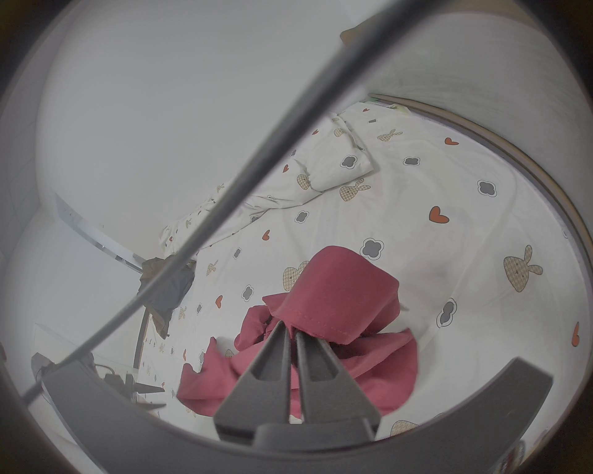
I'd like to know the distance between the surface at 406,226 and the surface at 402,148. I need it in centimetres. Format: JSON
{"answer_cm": 27.5}
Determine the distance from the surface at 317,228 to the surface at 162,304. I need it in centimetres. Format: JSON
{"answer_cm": 80.5}
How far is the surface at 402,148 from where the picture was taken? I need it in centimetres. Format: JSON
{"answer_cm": 37.4}
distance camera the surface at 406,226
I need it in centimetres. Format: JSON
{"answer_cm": 27.0}
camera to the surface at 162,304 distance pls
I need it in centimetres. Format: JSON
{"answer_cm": 60.1}
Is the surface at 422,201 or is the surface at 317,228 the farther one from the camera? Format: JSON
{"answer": "surface at 317,228"}
